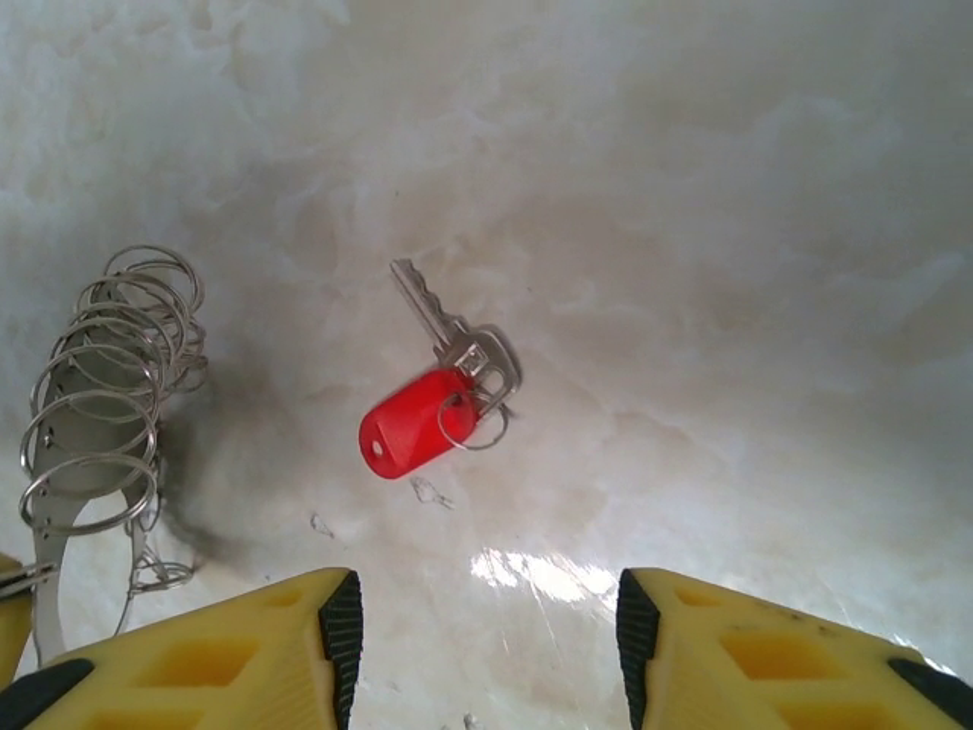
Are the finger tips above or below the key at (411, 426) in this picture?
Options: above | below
below
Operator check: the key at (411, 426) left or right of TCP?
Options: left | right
left
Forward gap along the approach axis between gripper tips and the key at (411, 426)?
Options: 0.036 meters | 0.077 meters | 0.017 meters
0.077 meters
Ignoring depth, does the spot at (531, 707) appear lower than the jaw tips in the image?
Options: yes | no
yes
